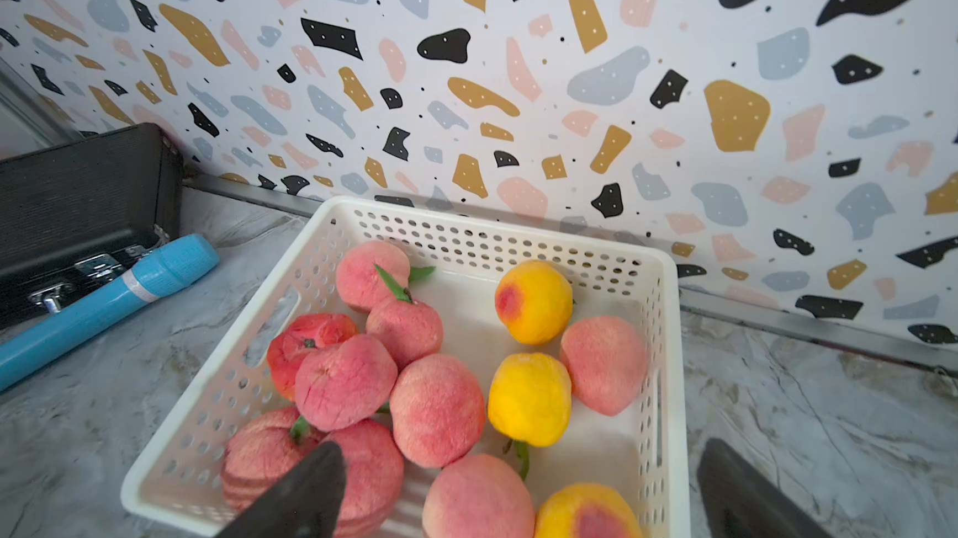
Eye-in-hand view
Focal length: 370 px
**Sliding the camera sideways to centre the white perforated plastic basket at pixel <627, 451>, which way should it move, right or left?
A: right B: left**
A

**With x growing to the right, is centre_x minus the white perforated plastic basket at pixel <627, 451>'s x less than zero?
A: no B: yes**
B

